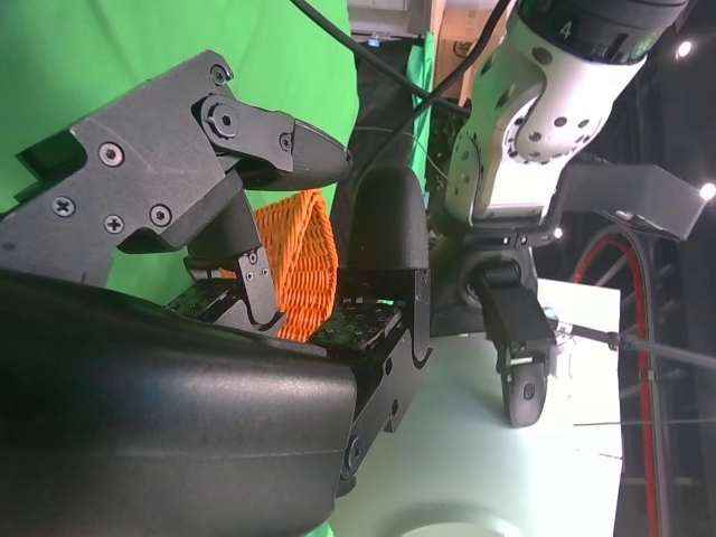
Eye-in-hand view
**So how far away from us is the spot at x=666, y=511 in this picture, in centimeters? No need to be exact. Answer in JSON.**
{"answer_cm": 295}

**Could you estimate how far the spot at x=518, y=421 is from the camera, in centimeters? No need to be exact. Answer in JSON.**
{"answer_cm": 25}

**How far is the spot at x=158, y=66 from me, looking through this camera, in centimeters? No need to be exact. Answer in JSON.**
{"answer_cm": 28}

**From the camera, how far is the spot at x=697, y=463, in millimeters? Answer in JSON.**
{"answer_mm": 2860}

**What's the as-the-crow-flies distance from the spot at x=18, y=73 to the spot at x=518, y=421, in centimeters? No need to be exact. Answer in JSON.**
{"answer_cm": 30}

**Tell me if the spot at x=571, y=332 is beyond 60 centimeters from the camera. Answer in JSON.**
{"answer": true}

